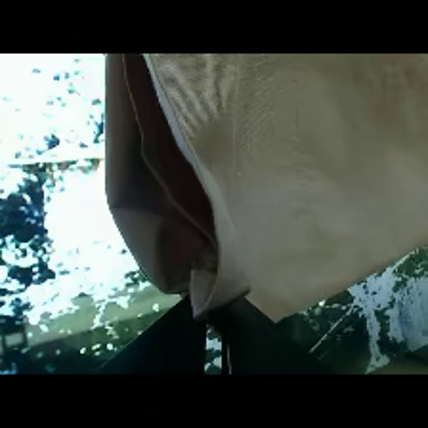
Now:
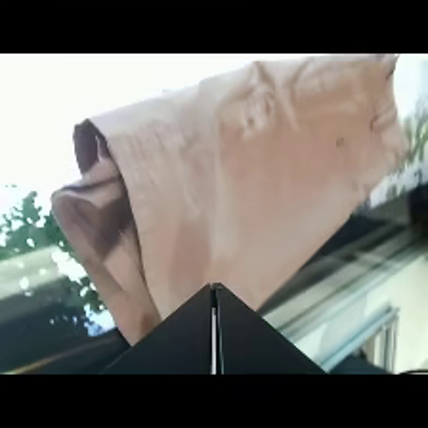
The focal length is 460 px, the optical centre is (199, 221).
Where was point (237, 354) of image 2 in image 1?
on the gripper
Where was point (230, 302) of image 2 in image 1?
on the gripper
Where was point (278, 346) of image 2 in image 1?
on the gripper
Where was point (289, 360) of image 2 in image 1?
on the gripper
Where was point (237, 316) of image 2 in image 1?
on the gripper
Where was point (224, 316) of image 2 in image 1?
on the gripper
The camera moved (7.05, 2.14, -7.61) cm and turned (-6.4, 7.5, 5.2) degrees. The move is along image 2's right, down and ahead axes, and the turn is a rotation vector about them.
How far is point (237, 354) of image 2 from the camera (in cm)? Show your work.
Same point in image 1: it moves with the camera, so can't triangulate
Depth: about 12.3 cm
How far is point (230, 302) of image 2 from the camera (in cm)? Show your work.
Same point in image 1: it moves with the camera, so can't triangulate
Depth: about 14.6 cm
